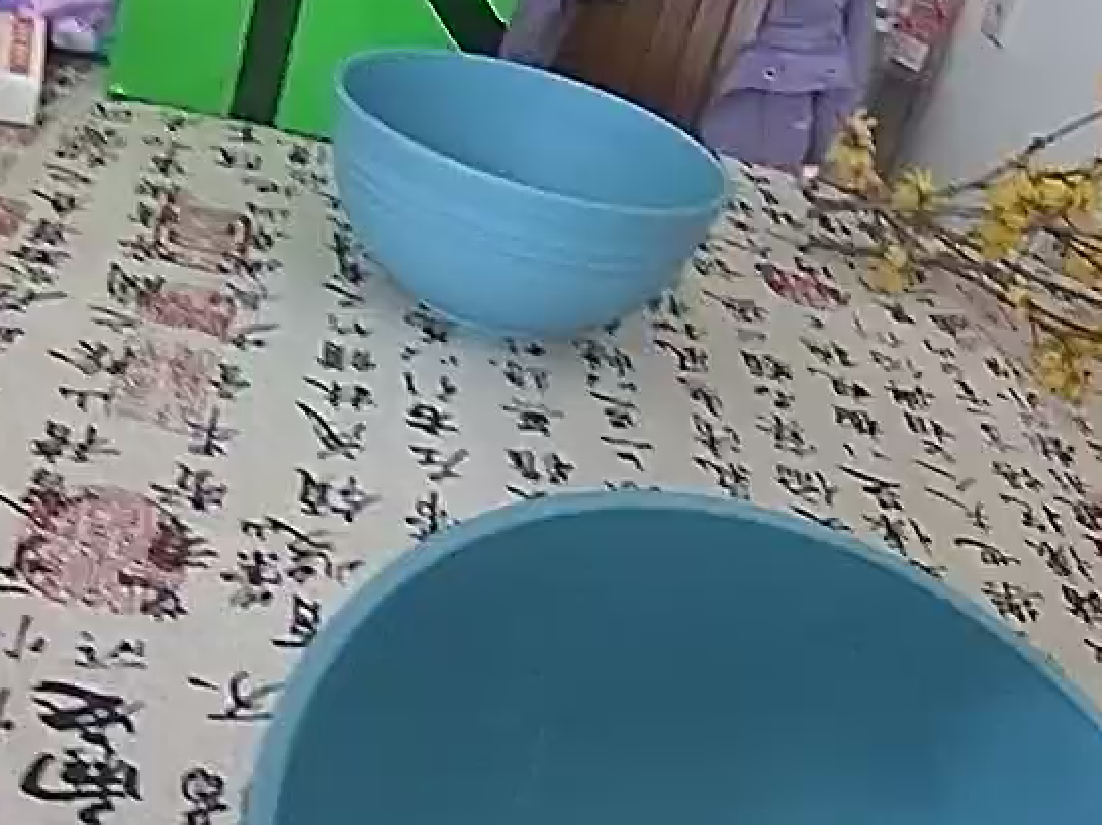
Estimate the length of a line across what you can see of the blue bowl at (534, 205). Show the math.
Real size: about 12.3 cm
Edge pixels: (334, 156), (697, 247)
Apparent size = sqrt((697 - 334)^2 + (247 - 156)^2) = 374 px
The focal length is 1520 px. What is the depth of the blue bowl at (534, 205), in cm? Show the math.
Distance from the camera = focal length * real size / apparent size = 1520 * 12.3 / 374 = 50.0 cm
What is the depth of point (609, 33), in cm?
120.7
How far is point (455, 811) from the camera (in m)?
0.199
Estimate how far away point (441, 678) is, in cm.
19.1
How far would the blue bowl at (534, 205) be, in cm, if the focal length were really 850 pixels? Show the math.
Distance from the camera = focal length * real size / apparent size = 850 * 12.3 / 374 = 28.0 cm
